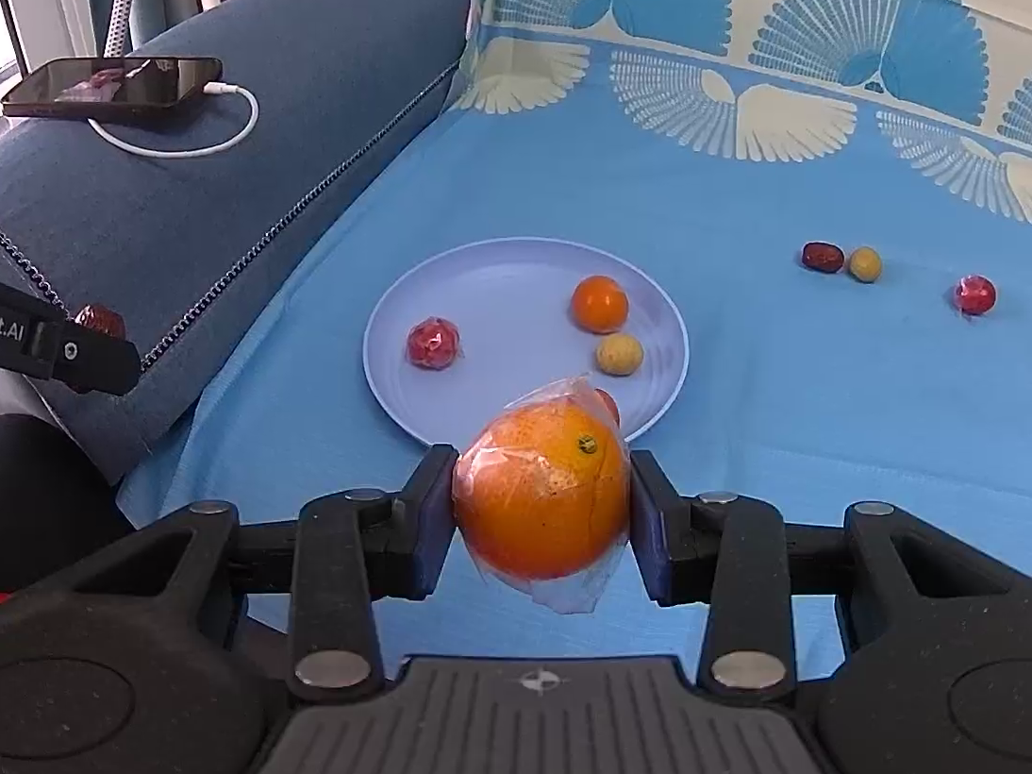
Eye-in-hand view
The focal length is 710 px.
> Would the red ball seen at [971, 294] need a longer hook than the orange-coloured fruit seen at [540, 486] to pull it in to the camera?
yes
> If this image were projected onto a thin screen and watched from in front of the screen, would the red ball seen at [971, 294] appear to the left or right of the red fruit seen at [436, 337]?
right
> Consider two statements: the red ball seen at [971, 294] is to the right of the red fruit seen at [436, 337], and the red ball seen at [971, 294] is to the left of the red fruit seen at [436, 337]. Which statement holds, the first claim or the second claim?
the first claim
